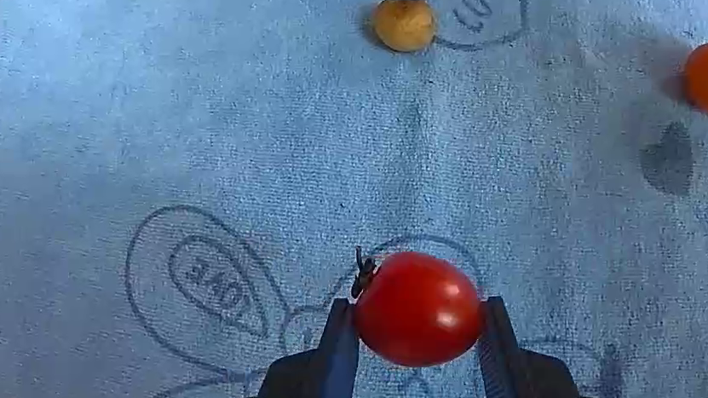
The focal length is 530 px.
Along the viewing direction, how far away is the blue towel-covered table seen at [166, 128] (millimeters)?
218mm
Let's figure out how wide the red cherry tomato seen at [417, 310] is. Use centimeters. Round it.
3cm
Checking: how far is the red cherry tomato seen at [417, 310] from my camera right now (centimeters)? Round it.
11cm
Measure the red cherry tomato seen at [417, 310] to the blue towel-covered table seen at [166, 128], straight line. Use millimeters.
165mm
